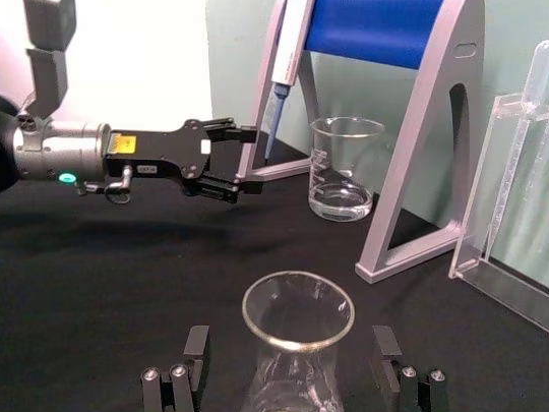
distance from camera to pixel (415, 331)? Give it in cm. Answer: ~34.8 cm
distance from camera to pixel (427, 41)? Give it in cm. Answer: ~35.5 cm
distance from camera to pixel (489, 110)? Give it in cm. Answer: ~42.7 cm
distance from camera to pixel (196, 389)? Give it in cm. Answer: ~13.3 cm
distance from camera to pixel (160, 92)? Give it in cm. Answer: ~104.3 cm
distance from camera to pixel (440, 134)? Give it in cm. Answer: ~48.1 cm
